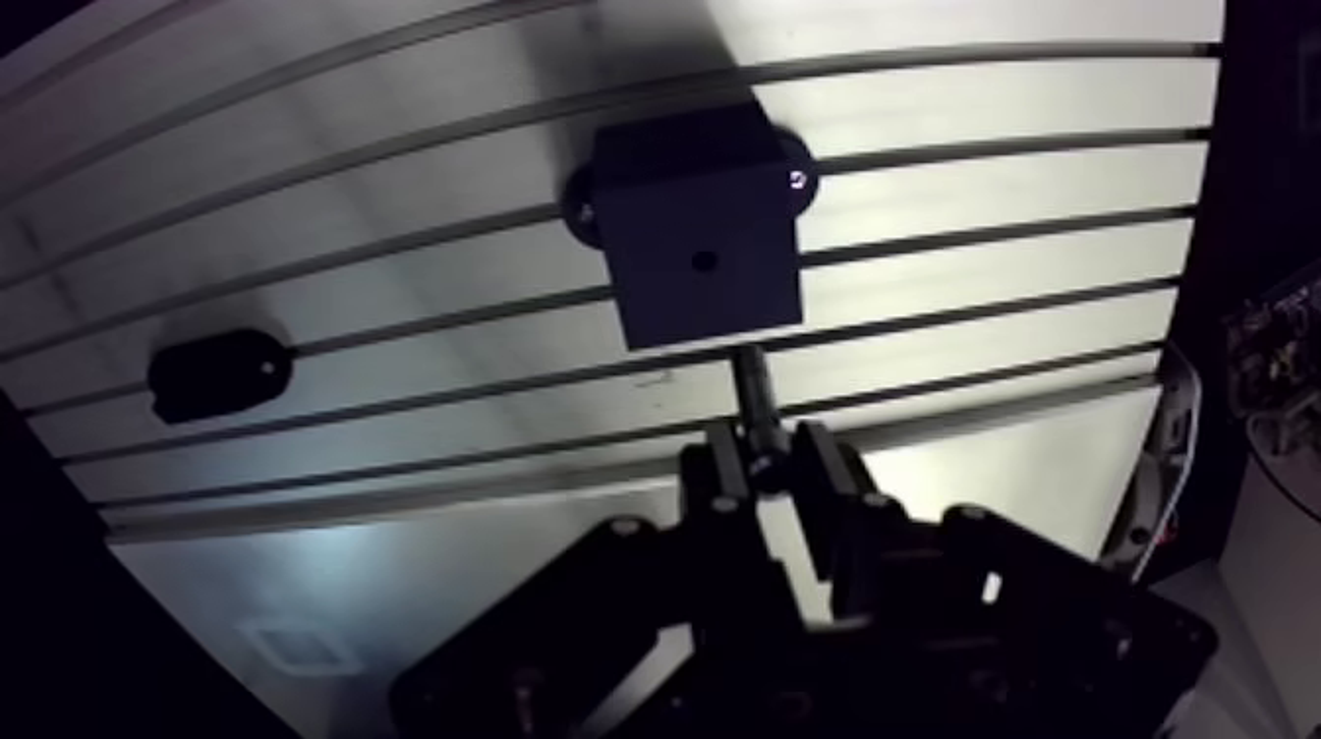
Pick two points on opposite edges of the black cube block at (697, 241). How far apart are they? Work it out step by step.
Physical size ~ 9.8 cm
Edges: (676, 114), (714, 337)
Apparent size = sqrt((714 - 676)**2 + (337 - 114)**2) = 226 px
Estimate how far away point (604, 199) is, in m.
0.271
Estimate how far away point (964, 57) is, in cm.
30.3
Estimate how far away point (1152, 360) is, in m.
0.416
